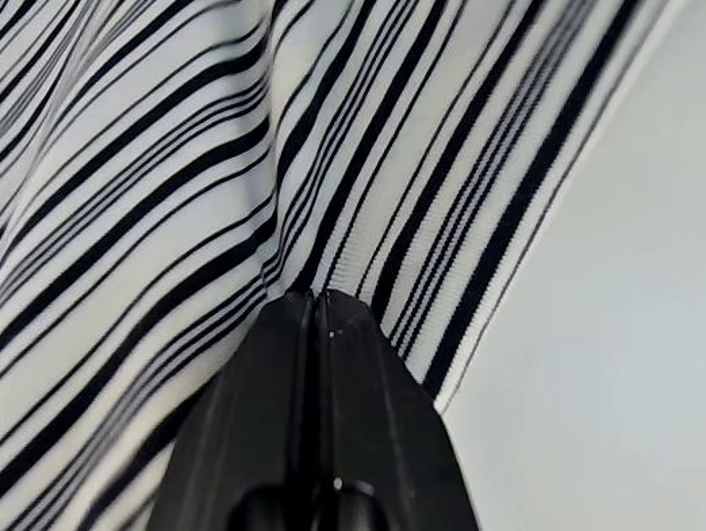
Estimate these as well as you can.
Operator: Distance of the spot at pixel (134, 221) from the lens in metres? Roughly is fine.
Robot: 0.10 m
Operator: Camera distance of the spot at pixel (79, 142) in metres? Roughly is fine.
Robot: 0.11 m
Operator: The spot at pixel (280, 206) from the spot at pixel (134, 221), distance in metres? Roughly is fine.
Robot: 0.04 m
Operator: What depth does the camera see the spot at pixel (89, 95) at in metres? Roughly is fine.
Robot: 0.12 m
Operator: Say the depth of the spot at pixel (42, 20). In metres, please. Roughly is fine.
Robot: 0.15 m
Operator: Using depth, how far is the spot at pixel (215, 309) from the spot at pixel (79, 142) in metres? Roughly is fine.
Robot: 0.07 m
